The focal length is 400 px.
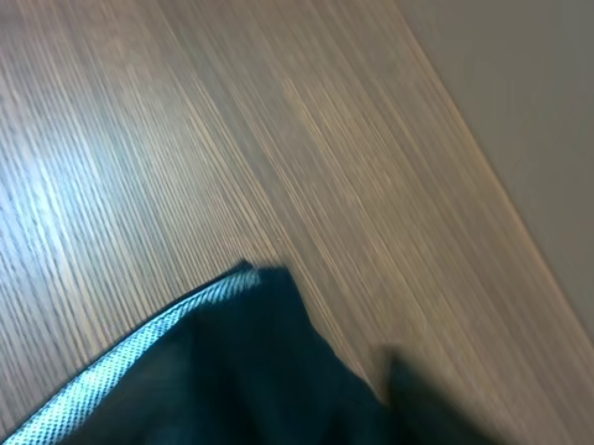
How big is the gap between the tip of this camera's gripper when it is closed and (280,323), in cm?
13.0

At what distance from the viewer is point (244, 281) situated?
0.22 meters

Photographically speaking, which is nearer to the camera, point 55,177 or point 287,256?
point 55,177

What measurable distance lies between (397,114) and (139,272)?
0.27 metres

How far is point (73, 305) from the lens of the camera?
178 millimetres

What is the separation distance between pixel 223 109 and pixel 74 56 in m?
0.09

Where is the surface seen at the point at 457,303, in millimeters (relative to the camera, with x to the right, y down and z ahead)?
(122, 62, 308)

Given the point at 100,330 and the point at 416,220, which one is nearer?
the point at 100,330

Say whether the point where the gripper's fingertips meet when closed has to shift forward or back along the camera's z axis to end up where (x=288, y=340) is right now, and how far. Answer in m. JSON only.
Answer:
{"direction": "forward", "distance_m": 0.125}

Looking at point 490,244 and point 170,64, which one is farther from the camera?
point 490,244

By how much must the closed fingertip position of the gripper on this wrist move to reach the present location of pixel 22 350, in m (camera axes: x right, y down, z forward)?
(-0.110, 0.019, 0.067)

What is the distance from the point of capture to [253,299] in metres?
0.22

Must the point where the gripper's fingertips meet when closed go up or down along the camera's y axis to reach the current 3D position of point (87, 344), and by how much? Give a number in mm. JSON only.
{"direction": "down", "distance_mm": 20}

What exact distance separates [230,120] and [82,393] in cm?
17.9

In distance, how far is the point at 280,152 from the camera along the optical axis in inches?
10.90

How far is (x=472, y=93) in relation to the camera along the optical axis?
39.0 centimetres

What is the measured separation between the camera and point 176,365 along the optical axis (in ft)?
0.27

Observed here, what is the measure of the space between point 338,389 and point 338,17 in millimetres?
327

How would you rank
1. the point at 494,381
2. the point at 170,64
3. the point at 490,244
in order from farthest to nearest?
the point at 490,244 → the point at 494,381 → the point at 170,64

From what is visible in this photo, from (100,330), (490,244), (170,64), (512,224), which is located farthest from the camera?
(512,224)

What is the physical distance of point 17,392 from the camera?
15.6 cm

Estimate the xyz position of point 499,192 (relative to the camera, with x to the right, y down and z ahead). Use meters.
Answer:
(0.197, -0.029, 0.395)

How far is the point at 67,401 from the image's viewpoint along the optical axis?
0.16 meters

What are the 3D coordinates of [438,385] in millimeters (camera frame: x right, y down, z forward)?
(94, 108, 268)

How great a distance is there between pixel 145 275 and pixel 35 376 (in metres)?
0.06

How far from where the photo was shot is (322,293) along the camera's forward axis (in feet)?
0.82

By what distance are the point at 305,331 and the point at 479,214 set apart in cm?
22.5
